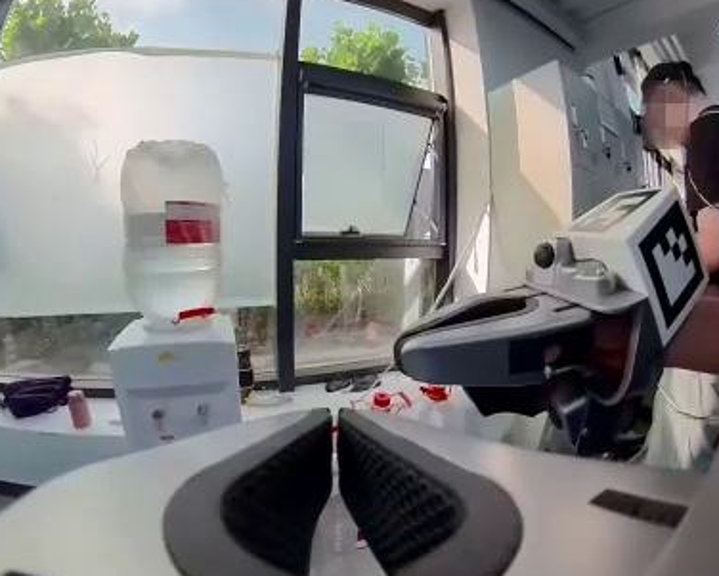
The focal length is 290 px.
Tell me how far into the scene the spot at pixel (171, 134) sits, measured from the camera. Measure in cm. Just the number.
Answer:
103.0
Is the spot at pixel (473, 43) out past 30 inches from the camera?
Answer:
yes
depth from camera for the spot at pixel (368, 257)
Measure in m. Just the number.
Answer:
1.447
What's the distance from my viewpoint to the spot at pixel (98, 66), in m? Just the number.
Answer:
0.817
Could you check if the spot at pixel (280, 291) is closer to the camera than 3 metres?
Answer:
yes
